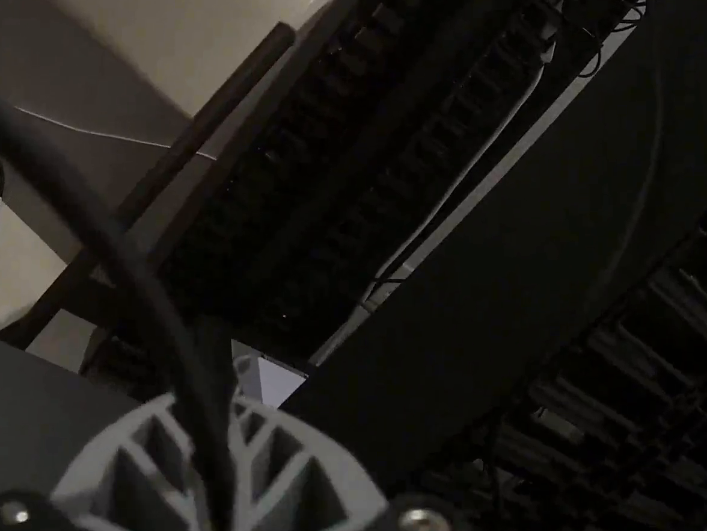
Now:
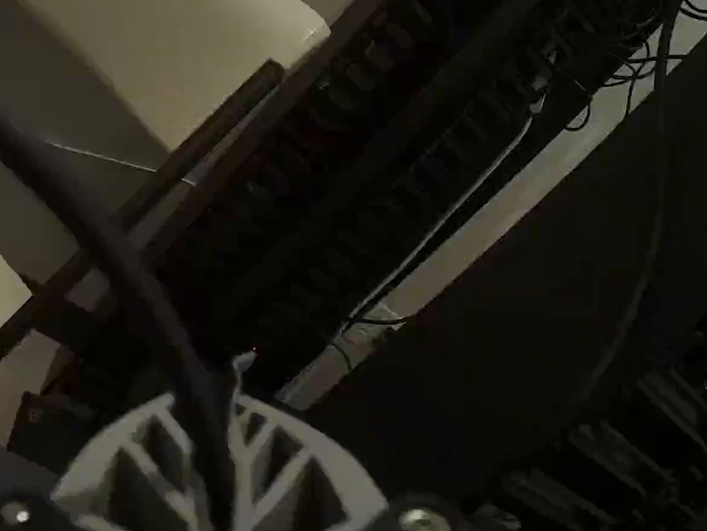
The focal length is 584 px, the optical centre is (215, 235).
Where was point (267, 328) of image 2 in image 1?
[295, 293]
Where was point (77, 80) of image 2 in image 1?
[94, 64]
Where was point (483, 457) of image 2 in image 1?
[506, 366]
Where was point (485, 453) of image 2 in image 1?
[508, 362]
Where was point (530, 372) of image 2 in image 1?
[546, 283]
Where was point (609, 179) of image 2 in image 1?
[611, 99]
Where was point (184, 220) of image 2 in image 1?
[207, 192]
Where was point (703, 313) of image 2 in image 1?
[704, 210]
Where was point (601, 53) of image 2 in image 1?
out of view
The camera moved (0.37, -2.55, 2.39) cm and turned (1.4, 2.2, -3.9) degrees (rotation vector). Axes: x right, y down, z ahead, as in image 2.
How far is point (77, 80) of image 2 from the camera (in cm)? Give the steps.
Same point in image 1: (94, 64)
Lens distortion: small
Corrected for the turn = (94, 64) rotated by (-1.4, -2.2, 3.9) degrees = (83, 69)
Parallax in y = 69 - 80 = -11 px
Pixels from centre = 69 - 235 = -166 px
Depth = (focal length * move down - pixels from centre * move ahead) / parallax = (584 * (-2.55) - (-166) * 2.39) / (-11) = (-1489.2 - (-396.74)) / (-11) = -1092.46 / (-11) = 99.3 cm
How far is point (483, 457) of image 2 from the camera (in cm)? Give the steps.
Same point in image 1: (506, 366)
Lens distortion: too large to triangulate
Depth: about 29.3 cm
